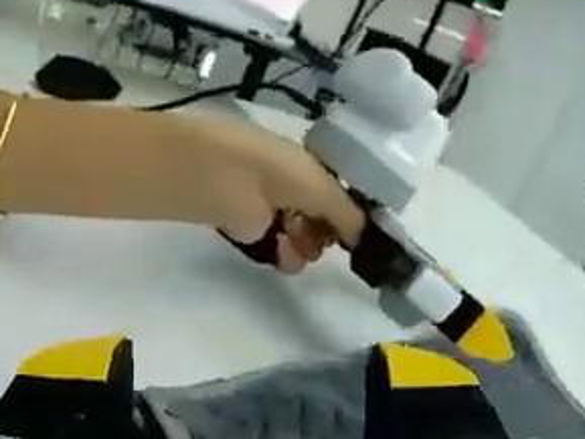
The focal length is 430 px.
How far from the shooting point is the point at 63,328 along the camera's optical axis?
17.2cm

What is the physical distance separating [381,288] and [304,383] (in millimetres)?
79

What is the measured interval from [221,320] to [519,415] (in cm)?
22.0

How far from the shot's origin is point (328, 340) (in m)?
0.268

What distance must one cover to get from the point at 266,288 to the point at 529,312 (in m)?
0.377

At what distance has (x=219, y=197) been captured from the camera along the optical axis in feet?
0.678

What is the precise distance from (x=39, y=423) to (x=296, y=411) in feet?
0.411

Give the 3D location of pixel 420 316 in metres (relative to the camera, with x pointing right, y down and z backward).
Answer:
(0.072, 0.056, -0.232)

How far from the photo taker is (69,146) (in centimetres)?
16.7

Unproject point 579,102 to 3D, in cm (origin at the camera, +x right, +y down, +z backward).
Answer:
(183.7, -63.3, -219.1)

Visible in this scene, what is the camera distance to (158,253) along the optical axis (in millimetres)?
257

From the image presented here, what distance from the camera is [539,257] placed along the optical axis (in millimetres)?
752

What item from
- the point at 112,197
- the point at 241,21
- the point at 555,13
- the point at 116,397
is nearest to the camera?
the point at 116,397

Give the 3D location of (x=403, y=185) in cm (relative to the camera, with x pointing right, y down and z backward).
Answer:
(6.1, -1.7, -23.0)

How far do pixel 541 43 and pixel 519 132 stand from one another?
24.07 inches

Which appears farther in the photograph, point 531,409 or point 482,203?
point 482,203

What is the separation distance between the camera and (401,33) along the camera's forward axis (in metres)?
3.807

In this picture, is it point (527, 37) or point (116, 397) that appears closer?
point (116, 397)

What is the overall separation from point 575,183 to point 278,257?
8.883 feet

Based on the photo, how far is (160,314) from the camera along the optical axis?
21.6 centimetres

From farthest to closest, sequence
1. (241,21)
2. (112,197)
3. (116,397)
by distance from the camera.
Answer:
1. (241,21)
2. (112,197)
3. (116,397)

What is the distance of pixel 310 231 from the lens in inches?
9.90

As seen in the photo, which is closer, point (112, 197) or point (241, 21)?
point (112, 197)
